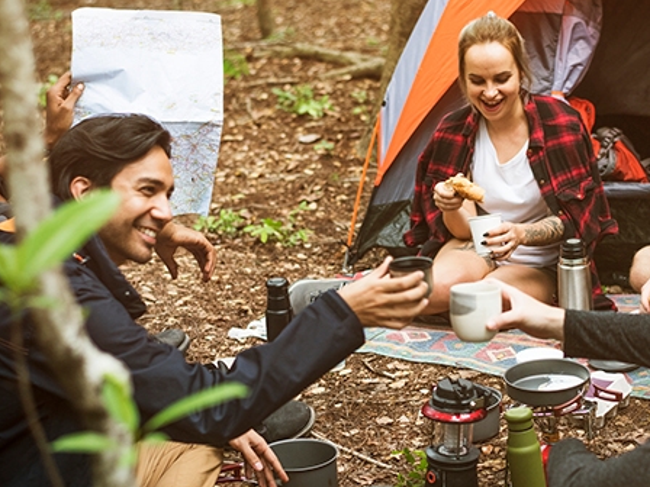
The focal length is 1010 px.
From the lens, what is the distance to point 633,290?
476 cm

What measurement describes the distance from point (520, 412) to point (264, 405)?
2.75ft

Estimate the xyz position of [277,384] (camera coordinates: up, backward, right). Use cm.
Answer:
(-31, -224, -10)

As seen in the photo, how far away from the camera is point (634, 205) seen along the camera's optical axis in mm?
4869

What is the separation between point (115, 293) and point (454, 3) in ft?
9.55

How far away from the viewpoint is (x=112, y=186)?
2691 millimetres

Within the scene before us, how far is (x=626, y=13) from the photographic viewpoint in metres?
5.62

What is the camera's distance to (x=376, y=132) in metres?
5.49

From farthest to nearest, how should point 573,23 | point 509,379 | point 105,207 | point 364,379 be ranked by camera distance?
point 573,23 > point 364,379 > point 509,379 > point 105,207

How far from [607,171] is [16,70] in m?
4.16

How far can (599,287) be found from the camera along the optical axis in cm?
446

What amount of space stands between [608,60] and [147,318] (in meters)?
2.94

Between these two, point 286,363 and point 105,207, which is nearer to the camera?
point 105,207

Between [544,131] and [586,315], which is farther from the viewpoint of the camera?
[544,131]

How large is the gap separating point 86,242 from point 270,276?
9.17 feet

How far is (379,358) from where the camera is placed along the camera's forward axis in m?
4.34

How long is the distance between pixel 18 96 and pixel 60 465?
137 cm

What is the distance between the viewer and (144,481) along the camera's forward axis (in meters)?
2.88

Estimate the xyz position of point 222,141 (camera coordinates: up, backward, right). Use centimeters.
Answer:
(70, -699, -69)

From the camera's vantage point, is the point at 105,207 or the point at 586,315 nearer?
the point at 105,207

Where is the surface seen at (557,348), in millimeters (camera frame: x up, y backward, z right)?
(-434, -4102, 960)

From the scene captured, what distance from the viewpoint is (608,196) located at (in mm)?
4838

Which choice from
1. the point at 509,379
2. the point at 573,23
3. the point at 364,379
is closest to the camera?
the point at 509,379
